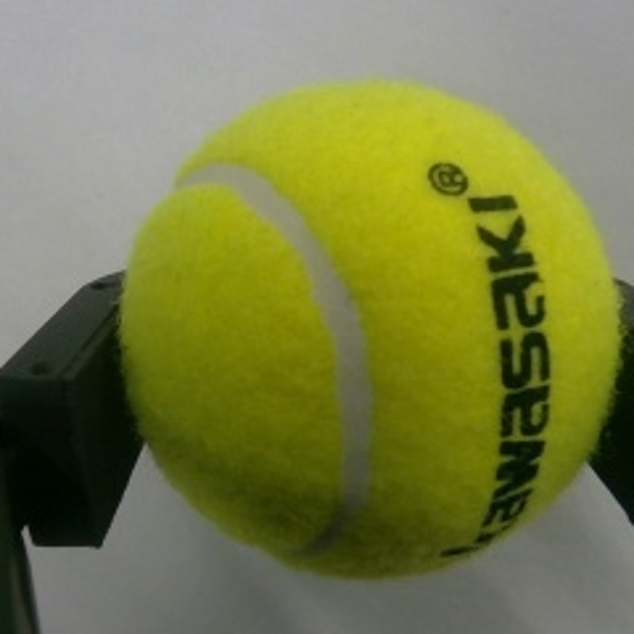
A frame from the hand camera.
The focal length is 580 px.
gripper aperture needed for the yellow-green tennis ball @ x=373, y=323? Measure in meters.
From the image, the width of the yellow-green tennis ball @ x=373, y=323 is estimated at 0.062 m.
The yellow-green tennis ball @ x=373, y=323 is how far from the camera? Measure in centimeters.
Relative to the camera, the yellow-green tennis ball @ x=373, y=323 sits at a depth of 6.0 cm.
